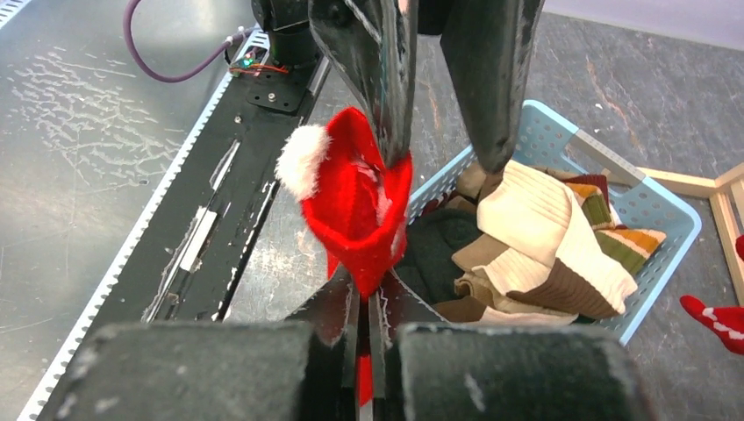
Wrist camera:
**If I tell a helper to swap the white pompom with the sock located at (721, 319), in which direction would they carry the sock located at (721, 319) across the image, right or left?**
Left.

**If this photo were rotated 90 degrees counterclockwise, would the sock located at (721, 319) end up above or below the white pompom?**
Above.

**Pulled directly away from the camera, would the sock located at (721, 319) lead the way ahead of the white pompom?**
Yes.

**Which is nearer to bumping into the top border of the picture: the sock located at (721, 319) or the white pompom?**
The white pompom.

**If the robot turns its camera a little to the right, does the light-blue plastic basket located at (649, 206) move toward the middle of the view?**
Yes.

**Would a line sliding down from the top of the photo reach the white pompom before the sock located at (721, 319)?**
Yes.

